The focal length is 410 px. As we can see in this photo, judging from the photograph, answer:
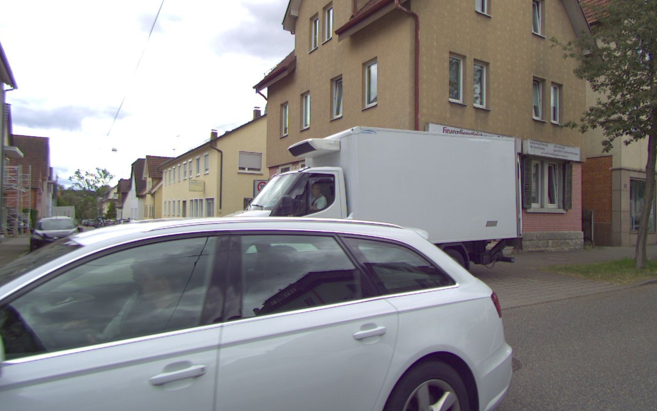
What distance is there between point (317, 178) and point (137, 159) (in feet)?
208

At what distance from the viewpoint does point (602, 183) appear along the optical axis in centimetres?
1906

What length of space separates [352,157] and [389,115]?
5.53m

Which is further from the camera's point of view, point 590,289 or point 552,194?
point 552,194

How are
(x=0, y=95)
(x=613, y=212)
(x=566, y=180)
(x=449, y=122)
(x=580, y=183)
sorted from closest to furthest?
(x=449, y=122) → (x=566, y=180) → (x=613, y=212) → (x=580, y=183) → (x=0, y=95)

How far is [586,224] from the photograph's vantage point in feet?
57.1

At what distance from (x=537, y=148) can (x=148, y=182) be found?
47.3 meters

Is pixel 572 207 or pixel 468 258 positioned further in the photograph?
pixel 572 207

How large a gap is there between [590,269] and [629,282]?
1.29m

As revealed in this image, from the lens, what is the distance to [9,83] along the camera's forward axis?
22.0 meters

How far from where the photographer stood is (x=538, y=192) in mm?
15603

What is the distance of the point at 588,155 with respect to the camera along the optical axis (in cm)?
1955

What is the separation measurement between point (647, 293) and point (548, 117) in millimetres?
9379

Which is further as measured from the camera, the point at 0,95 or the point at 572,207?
the point at 0,95

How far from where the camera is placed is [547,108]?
51.9ft

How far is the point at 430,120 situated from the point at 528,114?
16.7 feet

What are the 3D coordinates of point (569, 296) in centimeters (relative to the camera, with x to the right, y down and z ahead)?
(438, 160, 763)

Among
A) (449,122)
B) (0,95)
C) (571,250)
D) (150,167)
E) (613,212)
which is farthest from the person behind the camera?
(150,167)

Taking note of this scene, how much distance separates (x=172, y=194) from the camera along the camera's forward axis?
38703mm

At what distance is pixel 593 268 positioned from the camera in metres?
10.6

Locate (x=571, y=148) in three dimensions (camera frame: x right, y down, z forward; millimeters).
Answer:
(9328, -2119, 16068)

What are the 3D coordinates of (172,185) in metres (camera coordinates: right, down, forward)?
(-14.99, -1.85, 38.51)

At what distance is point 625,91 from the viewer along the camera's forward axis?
10325 millimetres
